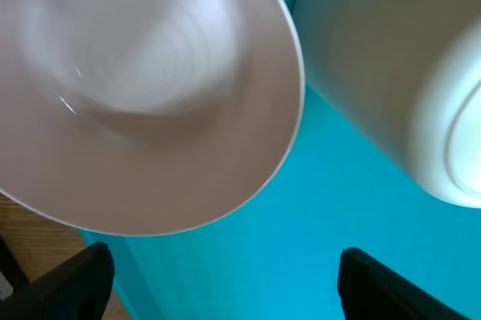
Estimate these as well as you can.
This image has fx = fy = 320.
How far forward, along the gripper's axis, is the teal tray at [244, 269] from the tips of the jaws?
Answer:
9.9 cm
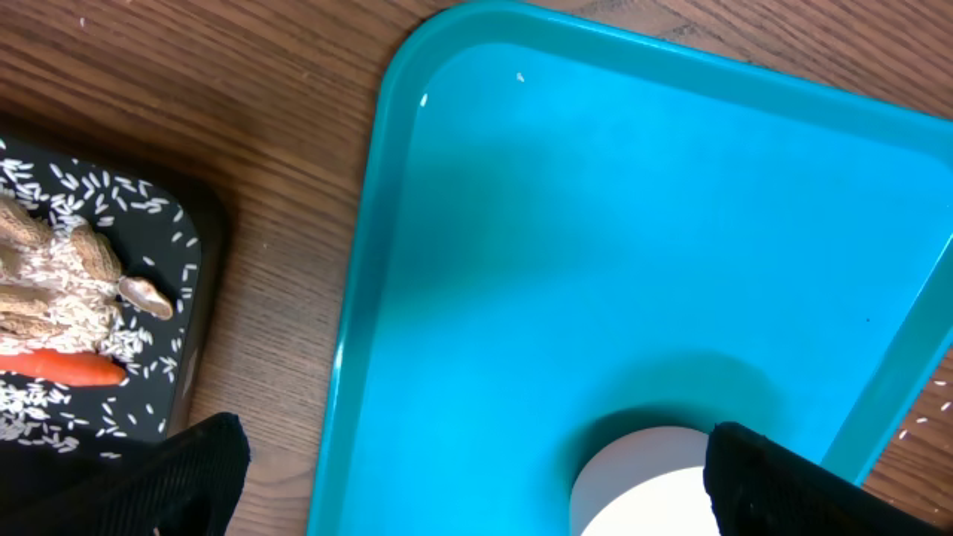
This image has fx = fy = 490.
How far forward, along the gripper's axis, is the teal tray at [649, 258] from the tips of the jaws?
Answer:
14.6 cm
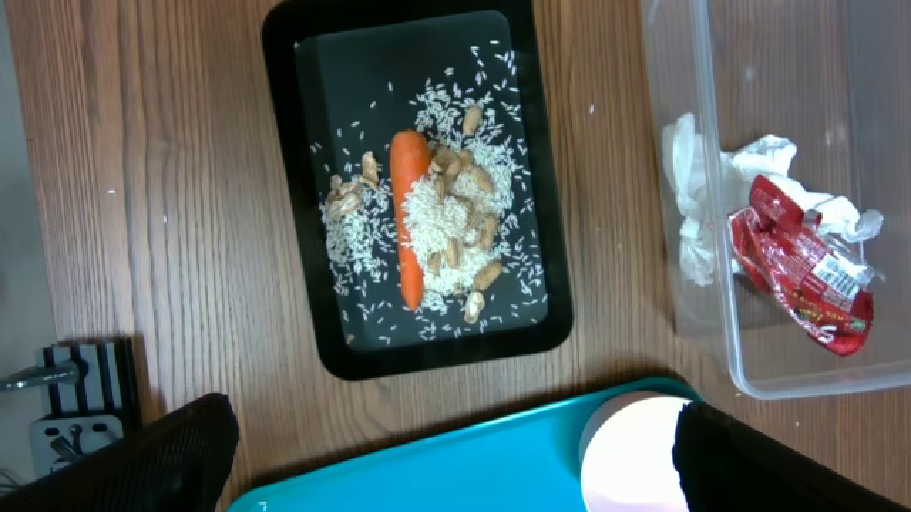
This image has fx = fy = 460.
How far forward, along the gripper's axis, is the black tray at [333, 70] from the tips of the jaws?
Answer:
30.6 cm
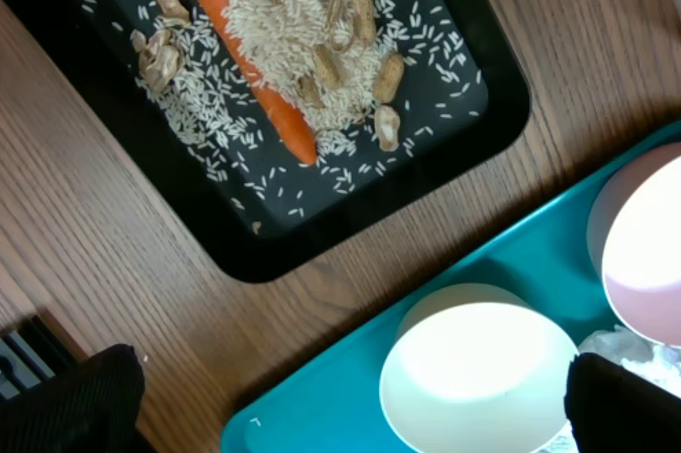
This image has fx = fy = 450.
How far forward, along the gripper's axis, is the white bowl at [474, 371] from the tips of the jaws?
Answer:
15.8 cm
